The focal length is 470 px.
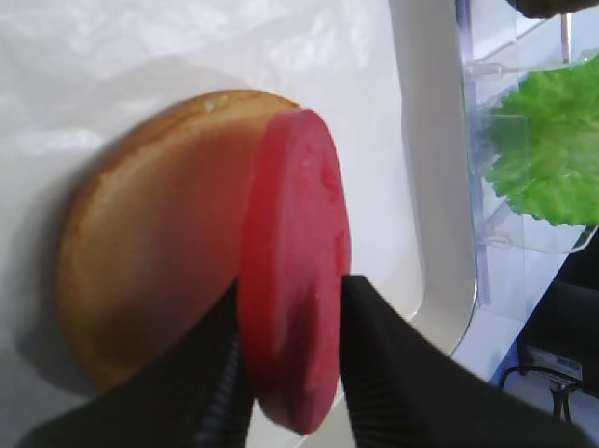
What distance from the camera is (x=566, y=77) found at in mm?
246

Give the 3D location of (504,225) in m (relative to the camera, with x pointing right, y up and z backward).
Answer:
(0.127, -0.001, -0.294)

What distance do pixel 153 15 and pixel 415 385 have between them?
108 mm

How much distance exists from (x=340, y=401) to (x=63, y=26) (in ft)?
0.601

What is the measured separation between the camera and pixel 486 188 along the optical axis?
0.288m

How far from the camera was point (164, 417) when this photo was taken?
6.1 centimetres

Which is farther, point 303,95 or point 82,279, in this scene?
point 303,95

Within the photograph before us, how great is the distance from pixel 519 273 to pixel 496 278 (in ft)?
0.119

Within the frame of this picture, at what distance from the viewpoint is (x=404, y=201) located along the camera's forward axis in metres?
0.228

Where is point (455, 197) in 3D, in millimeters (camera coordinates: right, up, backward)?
(75, 13, -227)

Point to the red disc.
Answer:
(298, 309)

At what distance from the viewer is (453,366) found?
3.06 inches

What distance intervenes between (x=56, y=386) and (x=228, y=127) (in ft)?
0.259

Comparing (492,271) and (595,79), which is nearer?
(595,79)

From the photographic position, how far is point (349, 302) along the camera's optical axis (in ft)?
0.344

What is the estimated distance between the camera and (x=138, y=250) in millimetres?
111

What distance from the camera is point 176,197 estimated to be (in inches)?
4.44

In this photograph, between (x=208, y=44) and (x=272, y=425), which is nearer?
(x=208, y=44)
